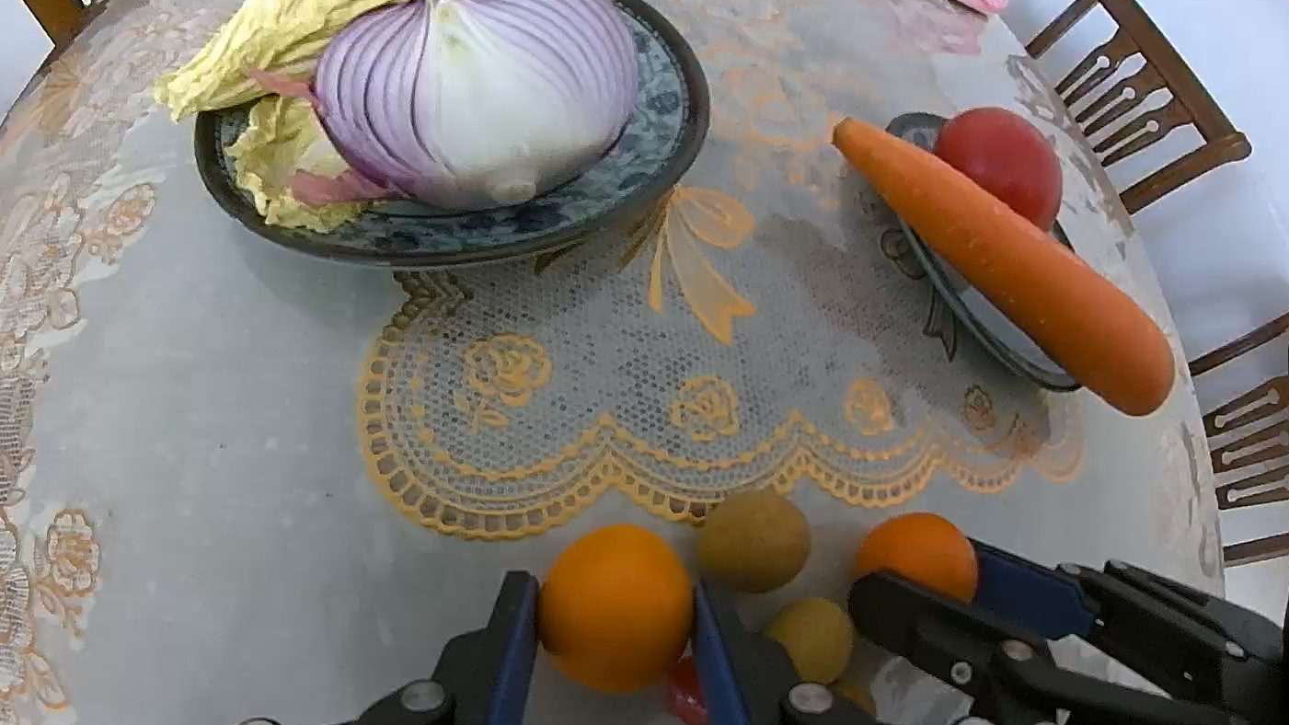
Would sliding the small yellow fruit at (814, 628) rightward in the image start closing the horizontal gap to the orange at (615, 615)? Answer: no
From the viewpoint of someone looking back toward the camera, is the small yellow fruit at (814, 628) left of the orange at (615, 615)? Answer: yes
